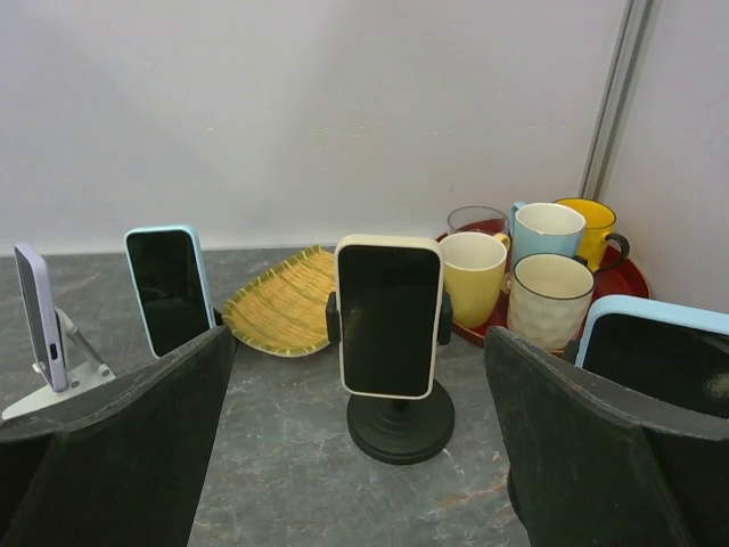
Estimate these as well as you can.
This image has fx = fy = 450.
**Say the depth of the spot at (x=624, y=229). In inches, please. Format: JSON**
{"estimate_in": 24.8}

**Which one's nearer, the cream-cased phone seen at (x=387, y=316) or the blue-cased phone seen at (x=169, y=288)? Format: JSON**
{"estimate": "cream-cased phone"}

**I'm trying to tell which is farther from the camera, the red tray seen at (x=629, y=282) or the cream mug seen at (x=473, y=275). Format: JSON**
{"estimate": "red tray"}

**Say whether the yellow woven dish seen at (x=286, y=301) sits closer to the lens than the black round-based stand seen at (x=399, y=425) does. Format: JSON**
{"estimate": false}

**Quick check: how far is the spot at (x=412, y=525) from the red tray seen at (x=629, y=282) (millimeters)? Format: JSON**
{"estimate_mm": 432}

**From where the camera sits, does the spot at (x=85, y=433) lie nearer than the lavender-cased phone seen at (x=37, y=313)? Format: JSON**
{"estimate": true}

